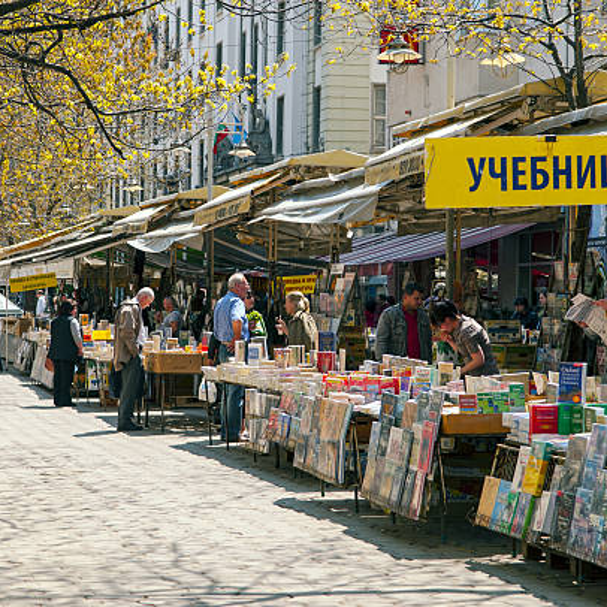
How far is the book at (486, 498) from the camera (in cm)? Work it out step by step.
Endpoints: (493, 476), (481, 526)
Real span ≈ 32.8 cm
Apparent span = √((493 - 481)² + (526 - 476)²) = 51 px
Focal length ≈ 1340 px
Depth = focal length × real span / apparent span = 1340 × 32.8 / 51 = 861.8 cm
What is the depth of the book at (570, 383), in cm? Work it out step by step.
Endpoints: (572, 362), (571, 403)
Real span ≈ 25.7 cm
Apparent span = √((572 - 571)² + (403 - 362)²) = 41 px
Depth = focal length × real span / apparent span = 1340 × 25.7 / 41 = 840.0 cm
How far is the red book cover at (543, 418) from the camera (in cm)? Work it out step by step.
Endpoints: (543, 402), (543, 434)
Real span ≈ 19.6 cm
Apparent span = 434 - 402 = 32 px
Depth = focal length × real span / apparent span = 1340 × 19.6 / 32 = 820.8 cm
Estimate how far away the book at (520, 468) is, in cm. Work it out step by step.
Endpoints: (526, 445), (515, 490)
Real span ≈ 28.2 cm
Apparent span = √((526 - 515)² + (490 - 445)²) = 46 px
Depth = focal length × real span / apparent span = 1340 × 28.2 / 46 = 821.5 cm
